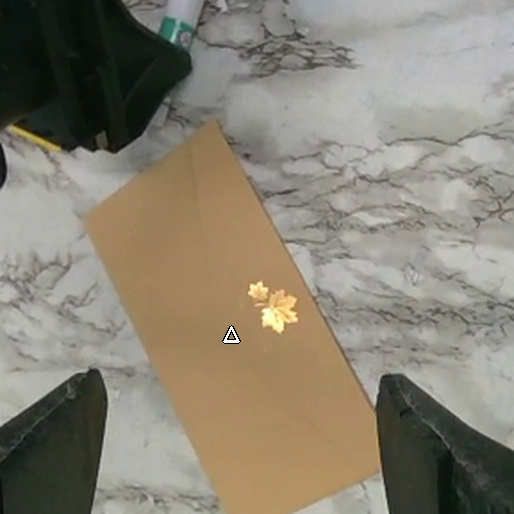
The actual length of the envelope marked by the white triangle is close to twenty-two centimetres.
